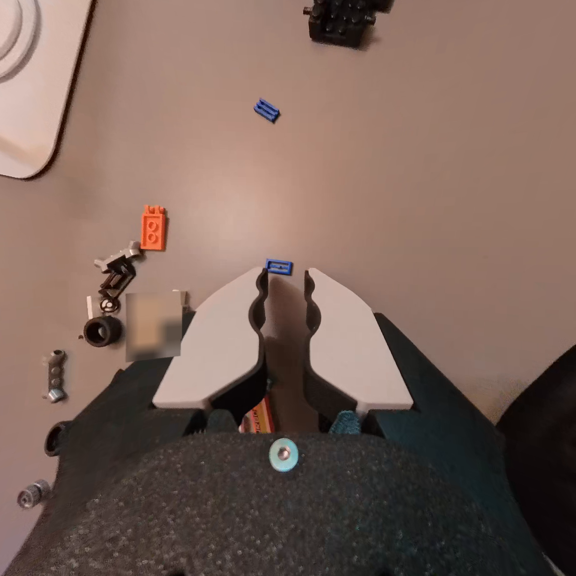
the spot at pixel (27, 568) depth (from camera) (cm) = 3.8
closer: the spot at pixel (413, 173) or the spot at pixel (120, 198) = spot at pixel (413, 173)
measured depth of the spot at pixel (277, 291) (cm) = 15.2
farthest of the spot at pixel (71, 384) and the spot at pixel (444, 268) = spot at pixel (71, 384)
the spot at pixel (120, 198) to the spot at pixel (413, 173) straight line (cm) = 19.8
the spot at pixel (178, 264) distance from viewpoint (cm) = 16.6
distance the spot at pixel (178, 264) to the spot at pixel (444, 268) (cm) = 16.5
